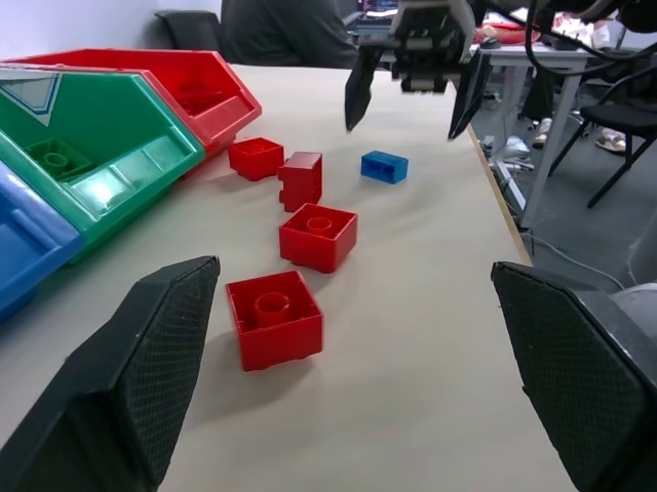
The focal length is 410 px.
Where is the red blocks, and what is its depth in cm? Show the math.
Location: (273, 319)
Edges: (269, 275), (286, 361)
Apparent span = √((286 − 269)² + (361 − 275)²) = 88 px
True span ≈ 3.4 cm
Distance from the camera = focal length × true span / apparent span = 410 × 3.4 / 88 = 15.8 cm
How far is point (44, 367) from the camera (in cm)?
15.1
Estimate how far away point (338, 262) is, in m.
0.20
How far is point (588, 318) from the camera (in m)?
0.07
